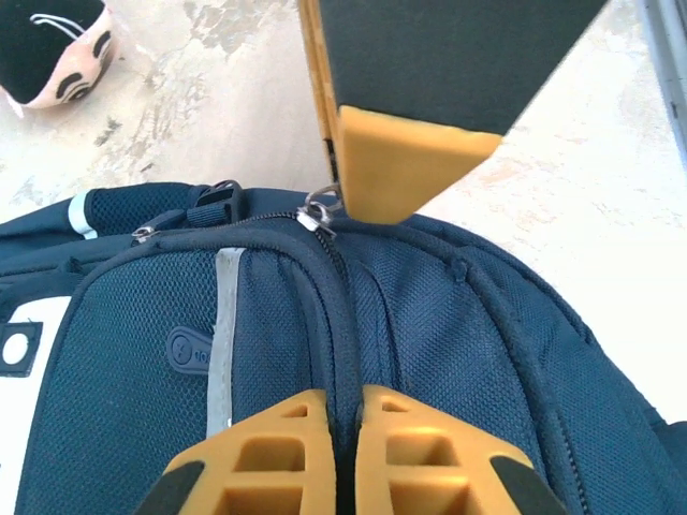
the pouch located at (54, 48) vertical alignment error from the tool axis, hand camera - 75 mm up
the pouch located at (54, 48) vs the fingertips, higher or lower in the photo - higher
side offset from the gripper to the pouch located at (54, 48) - 256 mm left
